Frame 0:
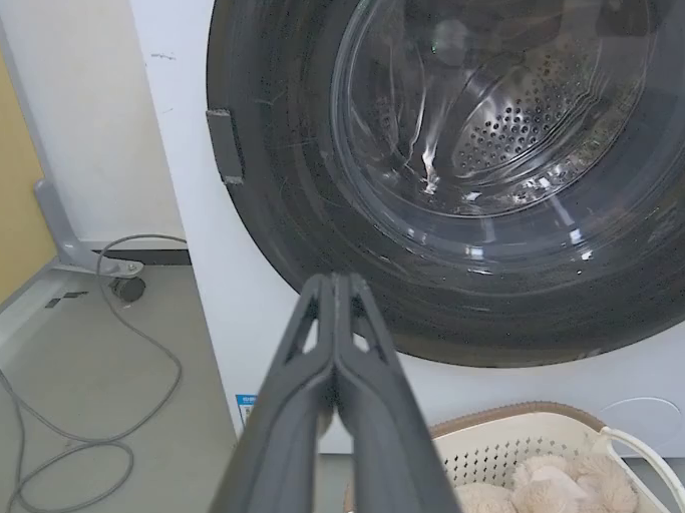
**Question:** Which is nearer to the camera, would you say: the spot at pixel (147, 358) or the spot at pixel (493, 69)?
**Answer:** The spot at pixel (493, 69).

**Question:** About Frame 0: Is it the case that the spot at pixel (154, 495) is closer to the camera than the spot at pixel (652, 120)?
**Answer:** No.

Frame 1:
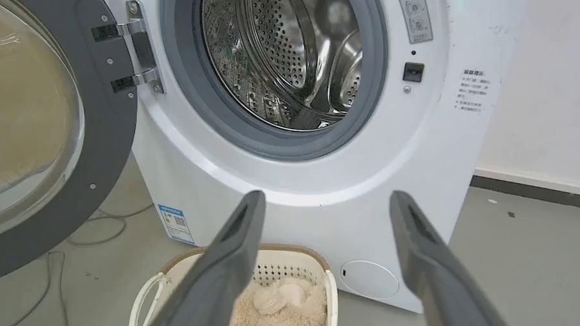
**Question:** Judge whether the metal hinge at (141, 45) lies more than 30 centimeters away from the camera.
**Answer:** Yes.

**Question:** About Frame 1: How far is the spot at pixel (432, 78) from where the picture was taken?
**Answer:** 36.3 centimeters.

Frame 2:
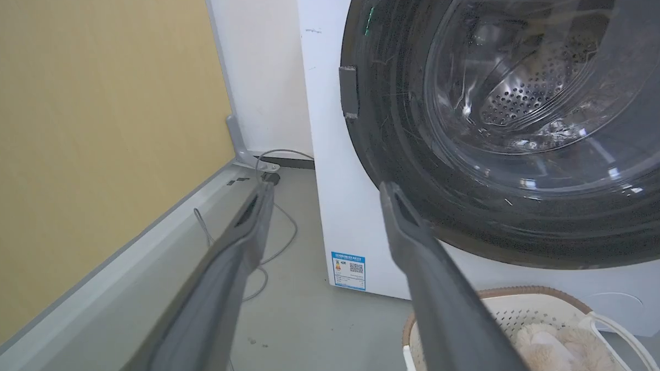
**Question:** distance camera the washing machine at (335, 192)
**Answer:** 45.1 centimeters.

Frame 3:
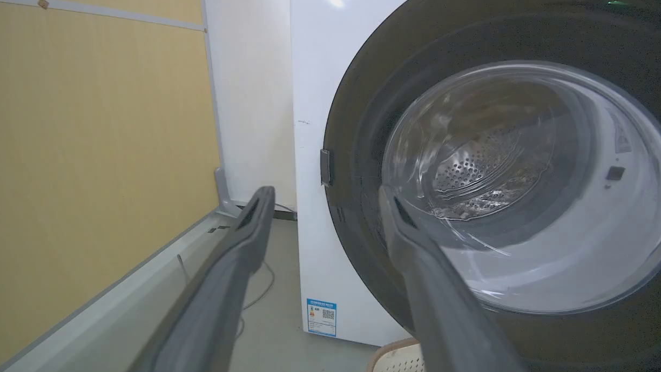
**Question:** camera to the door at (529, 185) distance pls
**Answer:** 44.5 centimeters.

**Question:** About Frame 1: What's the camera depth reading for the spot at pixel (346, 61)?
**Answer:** 76.7 centimeters.

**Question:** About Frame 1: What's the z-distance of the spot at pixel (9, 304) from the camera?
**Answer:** 69.1 centimeters.

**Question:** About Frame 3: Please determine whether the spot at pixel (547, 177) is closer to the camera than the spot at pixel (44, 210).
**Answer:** Yes.

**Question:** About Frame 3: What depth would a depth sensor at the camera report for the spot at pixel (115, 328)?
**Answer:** 69.3 centimeters.

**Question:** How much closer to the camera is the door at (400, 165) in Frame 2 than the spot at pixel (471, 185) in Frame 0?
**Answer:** 12.5 centimeters.

